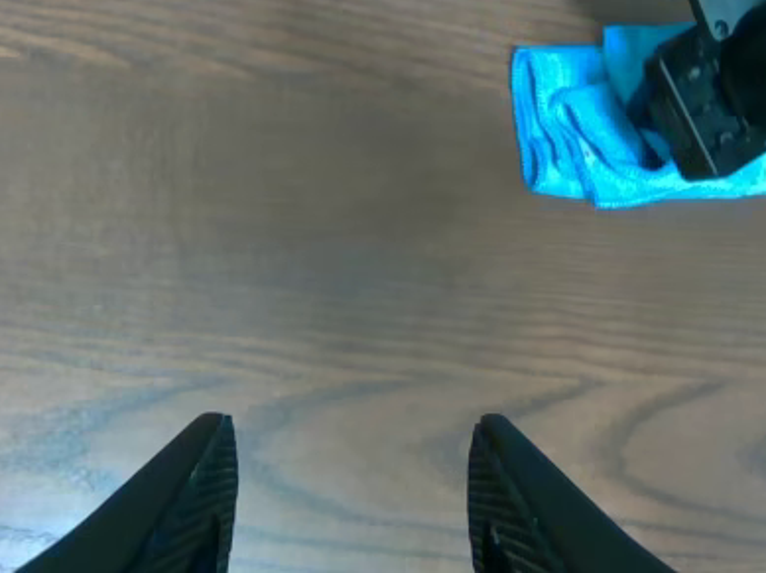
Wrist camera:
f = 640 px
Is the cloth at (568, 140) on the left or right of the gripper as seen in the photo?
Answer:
Right
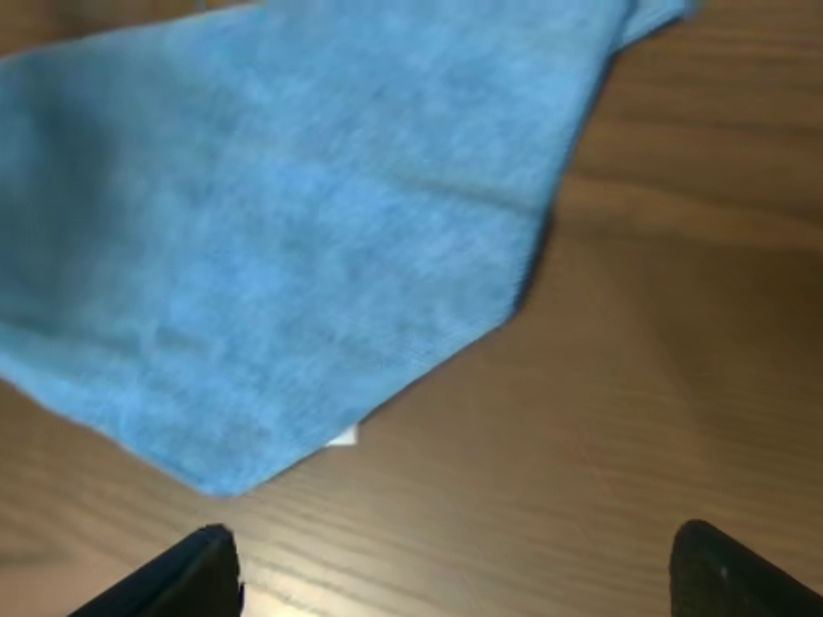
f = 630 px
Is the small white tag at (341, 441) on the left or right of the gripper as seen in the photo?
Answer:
Left
